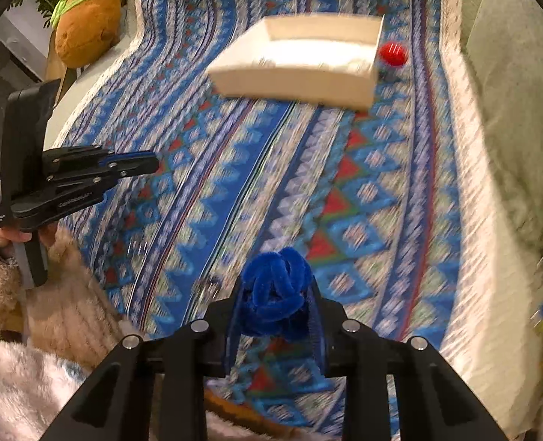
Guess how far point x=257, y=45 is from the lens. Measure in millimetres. 300 mm
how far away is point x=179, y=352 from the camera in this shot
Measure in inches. 2.4 in
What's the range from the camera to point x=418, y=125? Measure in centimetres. 18.5 cm
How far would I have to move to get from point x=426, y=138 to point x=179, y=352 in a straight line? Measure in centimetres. 24.7 cm
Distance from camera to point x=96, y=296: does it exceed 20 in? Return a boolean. false
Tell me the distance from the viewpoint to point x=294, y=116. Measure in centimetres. 23.0 cm
